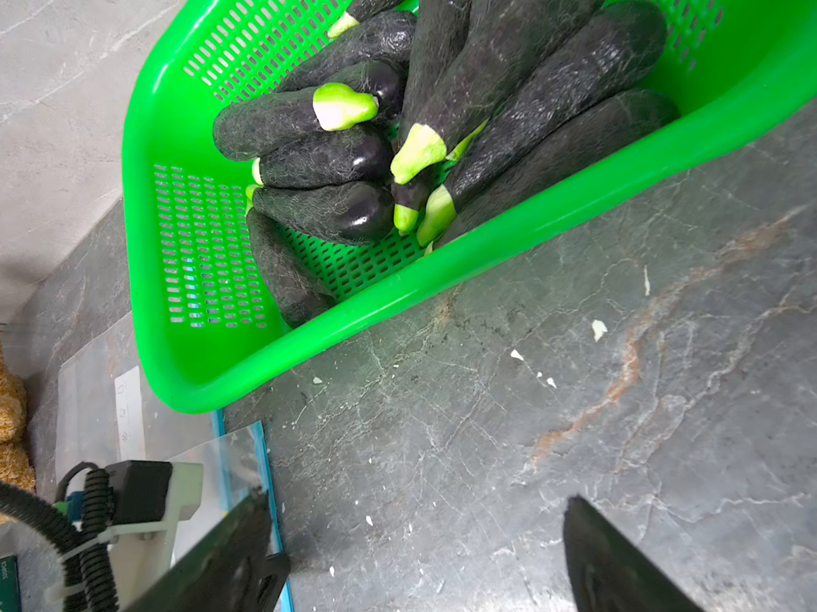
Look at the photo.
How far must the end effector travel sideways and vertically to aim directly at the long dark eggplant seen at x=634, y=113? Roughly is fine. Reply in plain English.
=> 10 cm to the right and 9 cm up to line up with the long dark eggplant seen at x=634, y=113.
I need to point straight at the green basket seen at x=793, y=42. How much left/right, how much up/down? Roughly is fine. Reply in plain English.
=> 10 cm to the right and 11 cm up to line up with the green basket.
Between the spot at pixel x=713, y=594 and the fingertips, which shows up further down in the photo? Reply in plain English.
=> In the photo, the spot at pixel x=713, y=594 appears further down.
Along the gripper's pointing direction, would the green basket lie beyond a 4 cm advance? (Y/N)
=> Y
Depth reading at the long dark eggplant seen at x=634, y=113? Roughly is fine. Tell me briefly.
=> Roughly 16 cm from the viewpoint.
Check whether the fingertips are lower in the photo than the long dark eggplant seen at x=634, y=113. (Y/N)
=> Y.
